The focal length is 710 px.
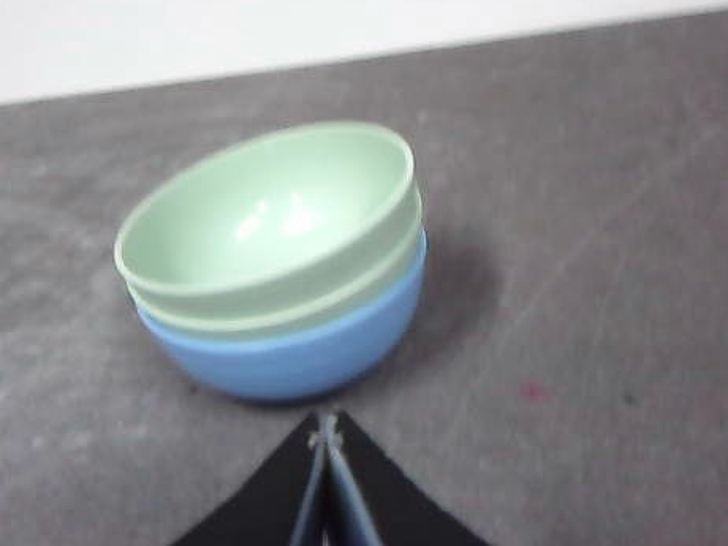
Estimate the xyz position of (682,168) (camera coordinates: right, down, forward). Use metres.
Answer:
(0.190, -0.062, 0.442)

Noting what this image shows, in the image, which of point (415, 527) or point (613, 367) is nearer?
point (415, 527)

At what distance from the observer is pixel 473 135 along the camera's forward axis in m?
0.537

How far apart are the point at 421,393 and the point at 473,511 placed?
67 millimetres

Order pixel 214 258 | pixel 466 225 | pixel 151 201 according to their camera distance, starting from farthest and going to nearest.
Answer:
pixel 466 225 → pixel 214 258 → pixel 151 201

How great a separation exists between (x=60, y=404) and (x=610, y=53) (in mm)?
519

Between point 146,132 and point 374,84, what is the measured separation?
221 millimetres

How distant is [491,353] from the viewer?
1.093ft

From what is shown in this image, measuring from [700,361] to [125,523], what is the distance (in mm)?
246

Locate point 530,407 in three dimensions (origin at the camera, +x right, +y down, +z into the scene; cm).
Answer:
(7.0, 5.6, 30.1)

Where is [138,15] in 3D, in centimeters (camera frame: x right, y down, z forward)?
(-24.1, -27.6, 76.1)

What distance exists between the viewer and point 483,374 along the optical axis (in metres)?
0.323

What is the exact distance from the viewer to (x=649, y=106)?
52.2 cm

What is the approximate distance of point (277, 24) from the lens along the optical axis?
74.9cm

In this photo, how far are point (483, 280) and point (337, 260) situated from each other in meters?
0.139

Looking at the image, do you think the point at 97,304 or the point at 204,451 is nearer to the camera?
the point at 204,451

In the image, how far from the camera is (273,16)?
0.745 metres

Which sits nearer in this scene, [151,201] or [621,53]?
[151,201]

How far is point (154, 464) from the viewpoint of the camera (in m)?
0.307

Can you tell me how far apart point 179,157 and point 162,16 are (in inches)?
9.40

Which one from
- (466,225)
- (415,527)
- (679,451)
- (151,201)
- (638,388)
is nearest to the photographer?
(415,527)

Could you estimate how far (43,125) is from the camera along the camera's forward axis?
74.8 cm

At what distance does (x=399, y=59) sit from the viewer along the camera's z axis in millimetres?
721
